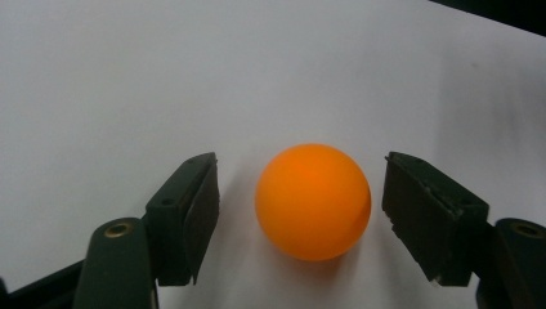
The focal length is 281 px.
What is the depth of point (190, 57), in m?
0.172
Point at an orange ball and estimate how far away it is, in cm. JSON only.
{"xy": [313, 200], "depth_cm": 8.2}
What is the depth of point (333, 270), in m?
0.106
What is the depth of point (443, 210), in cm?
6.7
